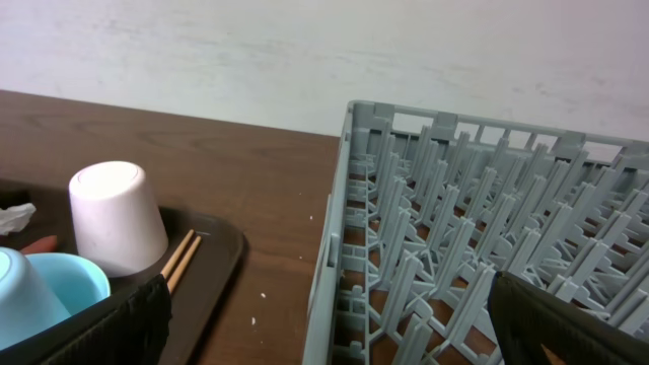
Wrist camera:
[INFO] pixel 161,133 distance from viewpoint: 55.0 cm
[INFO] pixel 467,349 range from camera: 25.6 cm
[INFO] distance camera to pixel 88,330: 6.4 cm
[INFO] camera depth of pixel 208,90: 59.6 cm
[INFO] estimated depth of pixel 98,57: 58.7 cm
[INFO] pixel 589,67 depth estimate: 51.6 cm
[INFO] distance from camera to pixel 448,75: 54.2 cm
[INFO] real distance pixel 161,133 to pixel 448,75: 48.8 cm
